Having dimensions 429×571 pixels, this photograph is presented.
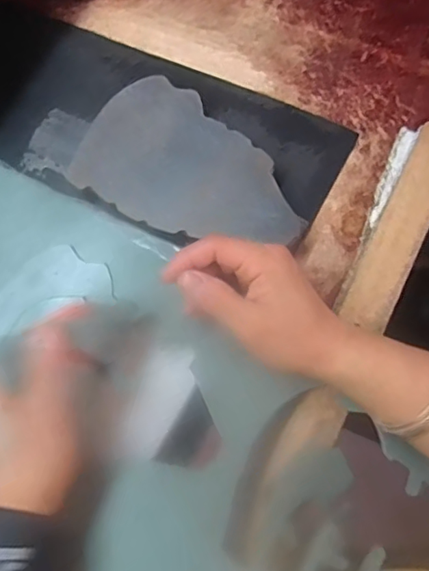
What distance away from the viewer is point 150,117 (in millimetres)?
438

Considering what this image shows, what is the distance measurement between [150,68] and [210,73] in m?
0.057

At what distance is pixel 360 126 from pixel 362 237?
104 mm

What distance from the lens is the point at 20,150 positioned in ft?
1.532

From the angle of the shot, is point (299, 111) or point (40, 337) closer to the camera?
point (40, 337)

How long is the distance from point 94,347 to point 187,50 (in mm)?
317

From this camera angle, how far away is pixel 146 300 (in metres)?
0.369

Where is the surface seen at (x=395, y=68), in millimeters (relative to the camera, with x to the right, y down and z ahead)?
(159, -191, 470)

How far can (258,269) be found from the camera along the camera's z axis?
12.48 inches

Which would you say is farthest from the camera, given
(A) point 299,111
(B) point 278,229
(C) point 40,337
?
(A) point 299,111

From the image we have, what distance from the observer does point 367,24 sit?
0.489 m

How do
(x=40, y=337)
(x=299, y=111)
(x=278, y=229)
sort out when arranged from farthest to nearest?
(x=299, y=111)
(x=278, y=229)
(x=40, y=337)

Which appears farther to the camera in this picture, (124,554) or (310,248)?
(310,248)

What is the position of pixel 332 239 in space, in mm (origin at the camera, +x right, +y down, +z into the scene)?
(93, -37, 427)

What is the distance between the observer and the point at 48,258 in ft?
1.283

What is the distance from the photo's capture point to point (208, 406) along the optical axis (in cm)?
34.2

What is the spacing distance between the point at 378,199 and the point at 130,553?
0.309m

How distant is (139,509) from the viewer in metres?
0.325

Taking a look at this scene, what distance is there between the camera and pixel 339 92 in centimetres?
46.7

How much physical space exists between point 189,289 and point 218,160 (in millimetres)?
148

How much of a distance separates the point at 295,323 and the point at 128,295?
0.122 meters

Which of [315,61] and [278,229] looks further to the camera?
[315,61]

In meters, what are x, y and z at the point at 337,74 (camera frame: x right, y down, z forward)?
(0.109, -0.188, 0.474)
